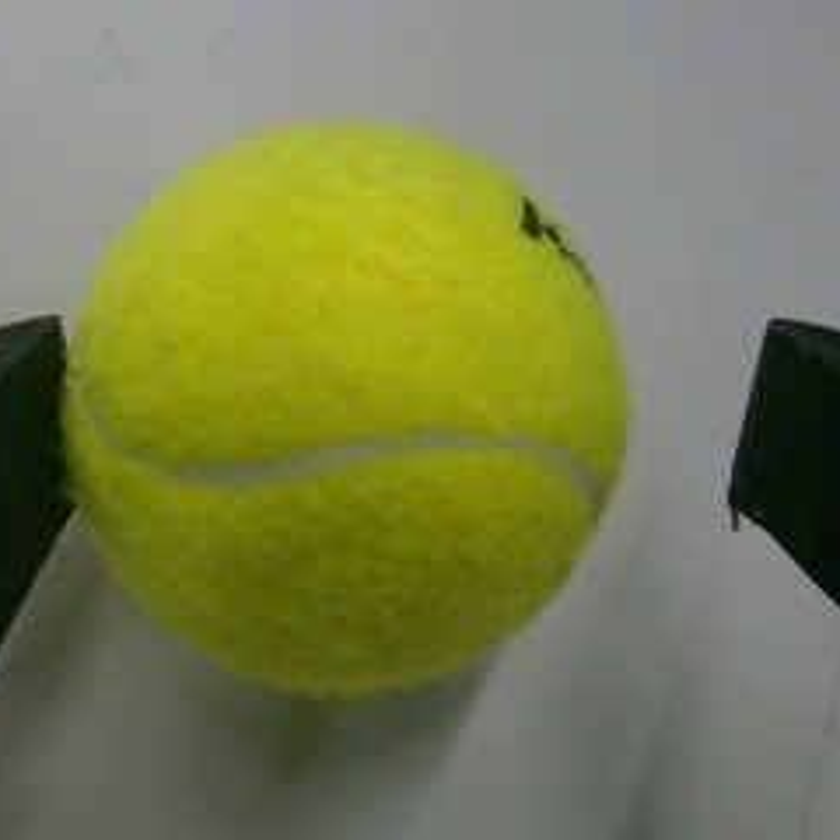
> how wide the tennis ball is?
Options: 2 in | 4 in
2 in
